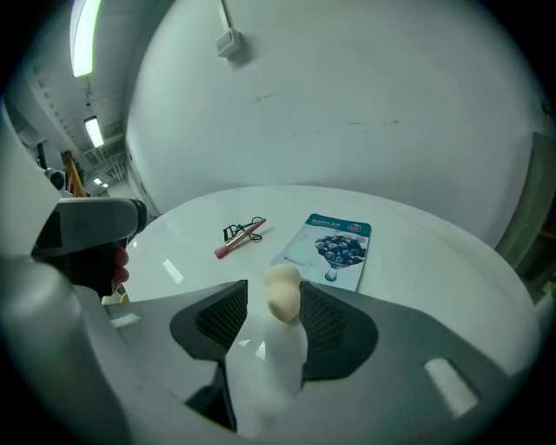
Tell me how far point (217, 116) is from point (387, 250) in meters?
0.681

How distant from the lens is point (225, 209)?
1.352 feet

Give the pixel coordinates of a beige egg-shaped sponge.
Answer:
(282,294)

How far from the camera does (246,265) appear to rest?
7.62 inches

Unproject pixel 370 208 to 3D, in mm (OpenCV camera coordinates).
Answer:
(206, -22, 240)

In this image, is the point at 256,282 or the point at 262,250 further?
the point at 262,250

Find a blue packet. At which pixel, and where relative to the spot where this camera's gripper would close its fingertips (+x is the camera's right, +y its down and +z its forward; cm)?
[332, 249], offset (9.1, -1.0, 6.7)

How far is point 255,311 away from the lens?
0.428 feet

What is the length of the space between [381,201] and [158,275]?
1.689 ft

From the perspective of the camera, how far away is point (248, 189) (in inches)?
21.09

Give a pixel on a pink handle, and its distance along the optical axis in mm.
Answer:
(238, 236), 235 mm

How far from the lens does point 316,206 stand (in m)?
0.295

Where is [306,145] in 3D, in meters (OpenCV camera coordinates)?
(0.100, -0.221, 0.362)

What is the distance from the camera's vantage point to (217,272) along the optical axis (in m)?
0.193

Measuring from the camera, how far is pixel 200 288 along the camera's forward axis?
0.171 m

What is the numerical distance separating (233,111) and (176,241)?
48.6cm

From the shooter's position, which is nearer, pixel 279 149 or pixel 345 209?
pixel 345 209

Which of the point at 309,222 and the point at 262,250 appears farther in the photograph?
the point at 309,222

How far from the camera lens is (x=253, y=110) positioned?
1.215 feet

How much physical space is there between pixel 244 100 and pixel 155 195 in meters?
2.403
